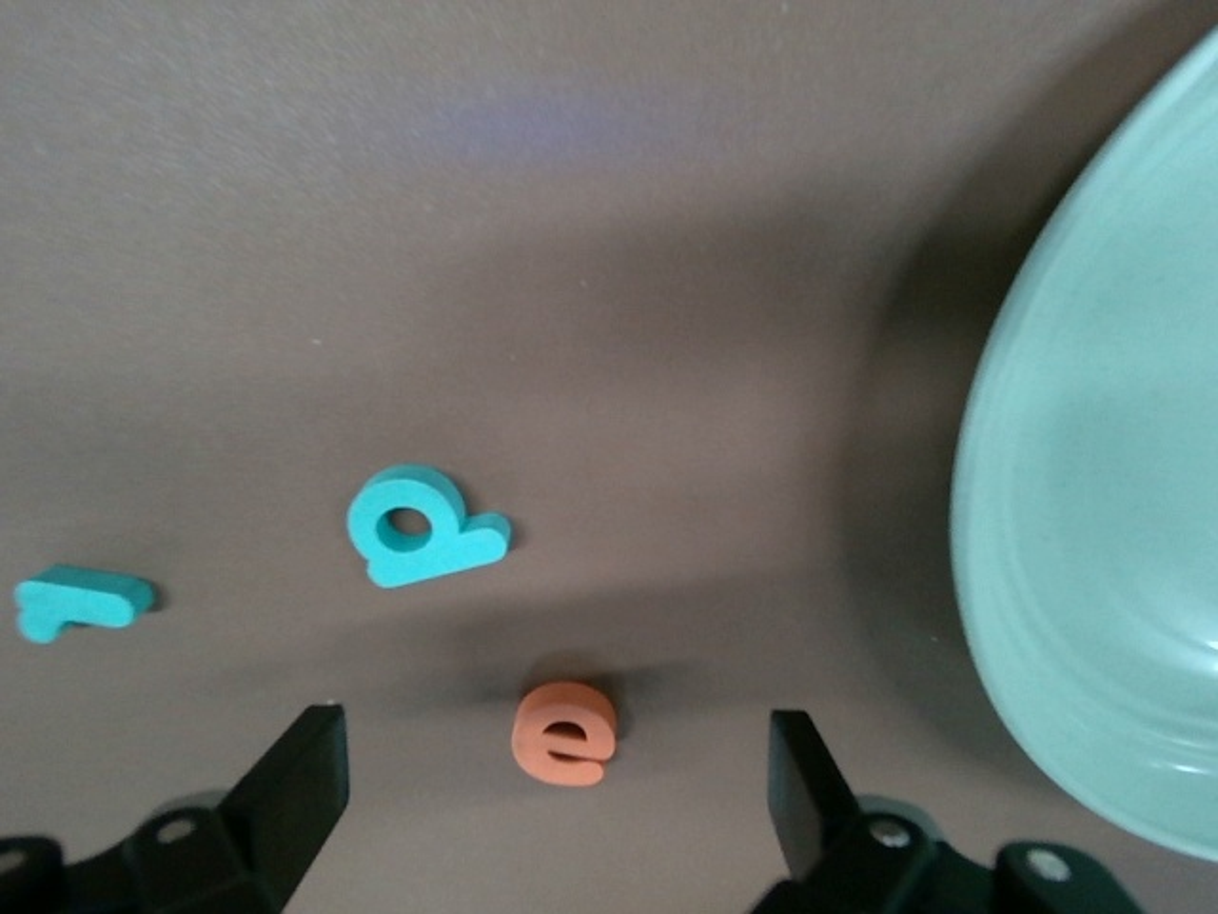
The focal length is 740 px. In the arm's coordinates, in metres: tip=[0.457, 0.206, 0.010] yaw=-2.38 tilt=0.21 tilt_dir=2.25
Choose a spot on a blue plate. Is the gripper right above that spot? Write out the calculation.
Blue plate: at (1085, 490)
Spot straight below the gripper: (568, 694)
Error right in the image: about 0.113 m
Error up in the image: about 0.051 m
Image right, in the arm's axes = (cos(yaw), sin(yaw)) = (cos(-2.38), sin(-2.38)) = (-0.724, -0.690)
Image up, in the arm's axes = (-sin(yaw), cos(yaw)) = (0.690, -0.724)
Move = error right * image right + error up * image up = 0.113 * (-0.724, -0.690) + 0.051 * (0.690, -0.724) = (-0.047, -0.115) m
Target = tip + move = (0.457, 0.206) + (-0.047, -0.115) = (0.410, 0.091) m
Distance to move = sqrt((-0.047)^2 + (-0.115)^2) = 0.124 m
Lined up (within 0.02 m)? 0.124 >= 0.02, so no
